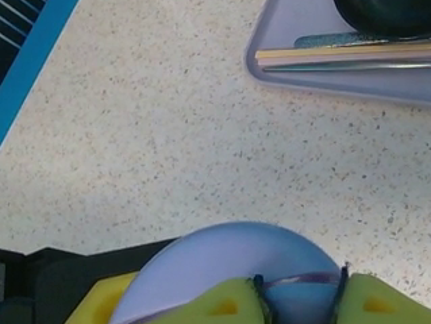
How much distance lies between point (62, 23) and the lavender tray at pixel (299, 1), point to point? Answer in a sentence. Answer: The straight-line distance between point (62, 23) and the lavender tray at pixel (299, 1) is 348 mm.
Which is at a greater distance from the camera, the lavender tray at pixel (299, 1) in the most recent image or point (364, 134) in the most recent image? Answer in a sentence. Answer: Between point (364, 134) in the most recent image and the lavender tray at pixel (299, 1) in the most recent image, the one that lies farther from the camera is the lavender tray at pixel (299, 1) in the most recent image.
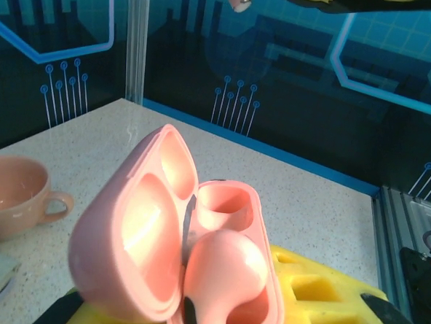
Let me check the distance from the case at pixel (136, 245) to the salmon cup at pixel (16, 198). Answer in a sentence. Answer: The 3D distance between the case at pixel (136, 245) and the salmon cup at pixel (16, 198) comes to 473 mm.
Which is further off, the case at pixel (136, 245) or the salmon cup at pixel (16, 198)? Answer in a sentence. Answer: Of the case at pixel (136, 245) and the salmon cup at pixel (16, 198), the camera is farther from the salmon cup.
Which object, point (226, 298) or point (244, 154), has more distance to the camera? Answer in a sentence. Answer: When point (226, 298) and point (244, 154) are compared by camera distance, the farther is point (244, 154).
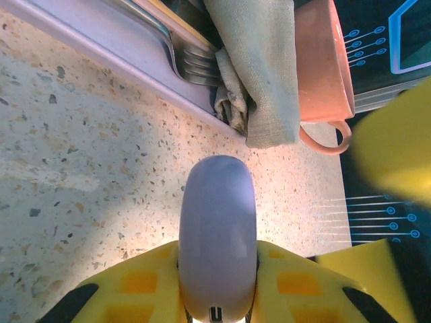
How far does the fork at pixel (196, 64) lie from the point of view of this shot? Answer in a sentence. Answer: The picture puts the fork at pixel (196, 64) at a depth of 158 mm.
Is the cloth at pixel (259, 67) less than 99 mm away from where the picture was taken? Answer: No.
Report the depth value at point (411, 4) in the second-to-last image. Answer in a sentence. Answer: The range from the camera to point (411, 4) in the second-to-last image is 104 mm.
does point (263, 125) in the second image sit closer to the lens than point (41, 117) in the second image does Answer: No.
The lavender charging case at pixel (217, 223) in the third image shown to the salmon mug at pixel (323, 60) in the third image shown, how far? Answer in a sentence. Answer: The lavender charging case at pixel (217, 223) in the third image shown and the salmon mug at pixel (323, 60) in the third image shown sit about 199 mm from each other.
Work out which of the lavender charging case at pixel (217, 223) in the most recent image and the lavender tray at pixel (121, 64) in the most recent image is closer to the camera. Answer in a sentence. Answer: Between the lavender charging case at pixel (217, 223) in the most recent image and the lavender tray at pixel (121, 64) in the most recent image, the one closer to the camera is the lavender charging case.
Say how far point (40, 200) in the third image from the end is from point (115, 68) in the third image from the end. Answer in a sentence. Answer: Measured point to point, point (40, 200) in the third image from the end and point (115, 68) in the third image from the end are 154 mm apart.
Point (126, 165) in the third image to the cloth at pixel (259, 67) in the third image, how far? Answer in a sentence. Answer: Point (126, 165) in the third image and the cloth at pixel (259, 67) in the third image sit about 99 mm from each other.
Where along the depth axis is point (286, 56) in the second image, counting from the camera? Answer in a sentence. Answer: Relative to the camera, point (286, 56) in the second image sits at a depth of 651 mm.
